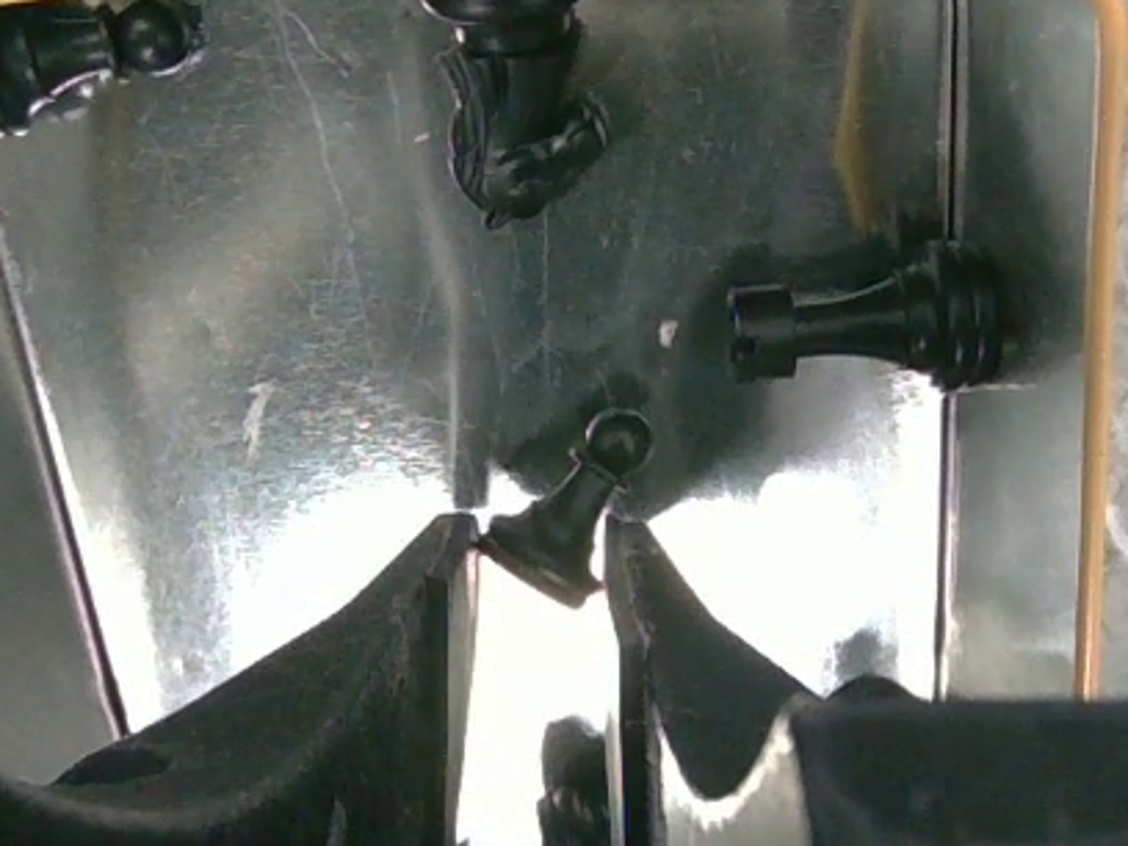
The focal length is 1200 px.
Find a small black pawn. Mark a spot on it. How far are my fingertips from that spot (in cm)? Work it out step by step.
Where the fingertips would meet: pixel (539, 552), depth ≈ 14.9 cm
Small black pawn: pixel (534, 543), depth ≈ 15.5 cm
Forward = object depth - fingertip depth = 15.5 - 14.9 = 0.6 cm
Right of the fingertips ≈ -0.1 cm
Down from the fingertips ≈ 0.0 cm
Distance = √(forward² + right² + down²) = √(0.6² + (-0.1)² + 0.0²) = 0.6 cm
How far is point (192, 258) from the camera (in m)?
0.15
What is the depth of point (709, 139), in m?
0.14
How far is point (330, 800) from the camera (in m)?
0.07
